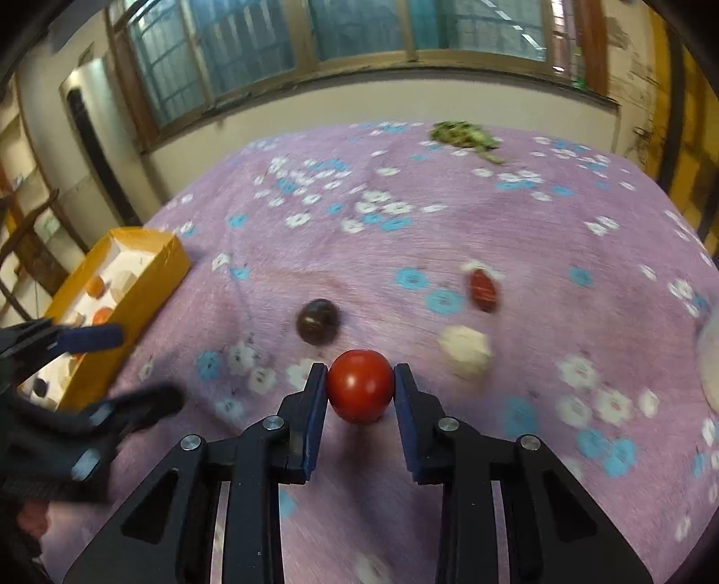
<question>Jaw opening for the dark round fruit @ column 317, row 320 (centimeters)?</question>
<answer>2.6 centimeters</answer>
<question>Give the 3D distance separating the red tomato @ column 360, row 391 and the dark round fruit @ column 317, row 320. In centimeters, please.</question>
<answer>6.0 centimeters</answer>
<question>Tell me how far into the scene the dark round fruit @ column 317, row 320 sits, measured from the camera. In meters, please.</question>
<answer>0.152 meters</answer>
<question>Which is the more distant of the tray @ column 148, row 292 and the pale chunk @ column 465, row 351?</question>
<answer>the tray</answer>
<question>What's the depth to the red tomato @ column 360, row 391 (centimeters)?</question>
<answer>10.2 centimeters</answer>
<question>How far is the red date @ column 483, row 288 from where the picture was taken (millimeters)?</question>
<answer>153 millimeters</answer>
